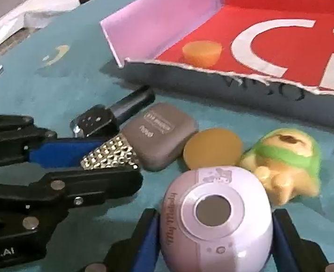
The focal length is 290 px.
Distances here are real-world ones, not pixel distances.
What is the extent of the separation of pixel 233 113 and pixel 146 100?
76 millimetres

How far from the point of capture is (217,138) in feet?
0.59

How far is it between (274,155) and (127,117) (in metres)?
0.14

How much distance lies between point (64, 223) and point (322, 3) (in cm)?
35.8

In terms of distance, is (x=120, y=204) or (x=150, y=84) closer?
(x=120, y=204)

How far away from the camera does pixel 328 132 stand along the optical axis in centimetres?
17.6

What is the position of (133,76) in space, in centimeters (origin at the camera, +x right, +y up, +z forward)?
(-3.2, 5.6, 26.7)

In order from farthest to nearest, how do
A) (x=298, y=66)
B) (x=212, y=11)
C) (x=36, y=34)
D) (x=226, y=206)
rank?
(x=36, y=34) → (x=212, y=11) → (x=298, y=66) → (x=226, y=206)

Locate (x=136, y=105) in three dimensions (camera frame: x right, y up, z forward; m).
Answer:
(-0.026, 0.025, 0.243)

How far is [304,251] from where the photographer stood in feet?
0.26

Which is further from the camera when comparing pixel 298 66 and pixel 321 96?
pixel 298 66

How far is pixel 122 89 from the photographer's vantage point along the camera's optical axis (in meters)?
0.29

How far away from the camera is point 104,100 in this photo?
0.918 feet

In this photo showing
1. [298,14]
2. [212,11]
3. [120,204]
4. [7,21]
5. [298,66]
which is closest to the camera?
[120,204]

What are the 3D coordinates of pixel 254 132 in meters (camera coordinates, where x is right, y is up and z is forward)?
(0.061, 0.002, 0.196)

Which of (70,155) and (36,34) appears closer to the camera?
(70,155)

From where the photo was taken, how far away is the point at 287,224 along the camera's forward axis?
96 mm

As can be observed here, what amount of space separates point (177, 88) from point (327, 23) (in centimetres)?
20.6

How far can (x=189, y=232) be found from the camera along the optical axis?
10.1cm

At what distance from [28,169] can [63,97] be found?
0.10 m

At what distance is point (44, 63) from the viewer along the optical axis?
1.362ft

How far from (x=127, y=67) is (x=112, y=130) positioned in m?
0.06

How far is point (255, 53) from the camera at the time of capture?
0.894 ft
